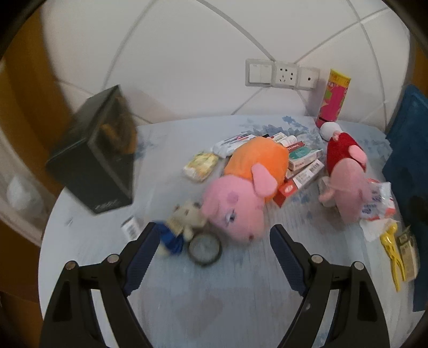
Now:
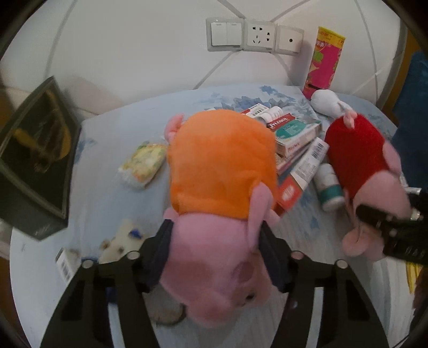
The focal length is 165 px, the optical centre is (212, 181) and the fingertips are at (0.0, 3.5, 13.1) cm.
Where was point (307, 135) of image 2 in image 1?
[310, 158]
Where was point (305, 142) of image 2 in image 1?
[308, 162]
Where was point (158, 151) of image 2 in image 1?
[212, 159]
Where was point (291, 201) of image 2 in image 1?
[290, 193]
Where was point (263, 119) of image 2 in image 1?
[282, 144]
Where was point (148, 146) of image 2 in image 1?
[204, 154]
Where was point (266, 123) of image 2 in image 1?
[284, 146]
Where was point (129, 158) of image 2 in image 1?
[191, 161]
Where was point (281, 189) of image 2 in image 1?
[284, 186]
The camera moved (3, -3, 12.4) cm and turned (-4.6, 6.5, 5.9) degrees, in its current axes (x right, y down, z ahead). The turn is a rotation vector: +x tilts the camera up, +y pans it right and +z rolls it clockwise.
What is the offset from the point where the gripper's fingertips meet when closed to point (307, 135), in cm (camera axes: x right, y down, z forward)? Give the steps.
Match in image 1: (310, 158)
Lens distortion: too large to triangulate
Depth ≈ 20.4 cm
Right of the camera ≈ 13.7 cm
Down from the camera ≈ -6.6 cm
From the fingertips = (right, down, depth) - fingertips = (13.7, -6.6, 20.4) - (0.0, 3.5, 13.1) = (13.7, -10.1, 7.3) cm
Is that point where the fingertips would close? no
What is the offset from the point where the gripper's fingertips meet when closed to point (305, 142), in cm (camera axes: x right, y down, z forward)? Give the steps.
Match in image 1: (308, 162)
Lens distortion: too large to triangulate
Depth ≈ 20.2 cm
Right of the camera ≈ 13.1 cm
Down from the camera ≈ -5.5 cm
From the fingertips = (right, down, depth) - fingertips = (13.1, -5.5, 20.2) - (0.0, 3.5, 13.1) = (13.1, -9.0, 7.1) cm
Is that point where the fingertips would close? no
